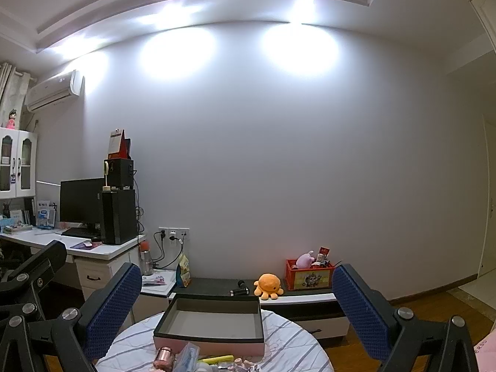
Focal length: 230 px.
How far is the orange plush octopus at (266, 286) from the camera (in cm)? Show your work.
True span ~ 15.2 cm
Edges: (256, 286), (280, 286)
Span in the image = 280 - 256 = 24 px
Depth = focal length * true span / span in the image = 230 * 15.2 / 24 = 145.7 cm
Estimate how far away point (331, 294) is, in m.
1.314
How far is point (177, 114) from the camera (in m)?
1.610
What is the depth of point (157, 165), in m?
1.644
